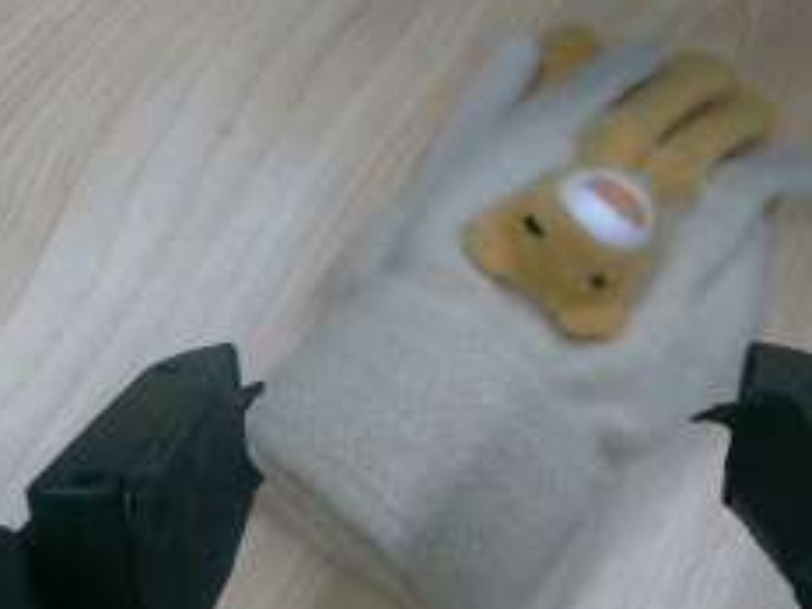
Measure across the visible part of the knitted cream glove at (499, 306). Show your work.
True span ≈ 9.1 cm
Endpoints: (376, 218), (671, 430)
Apparent span = √((671 − 376)² + (430 − 218)²) = 363 px
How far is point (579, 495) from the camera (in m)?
0.17
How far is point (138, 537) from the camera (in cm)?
7.1
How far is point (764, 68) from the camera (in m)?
0.28
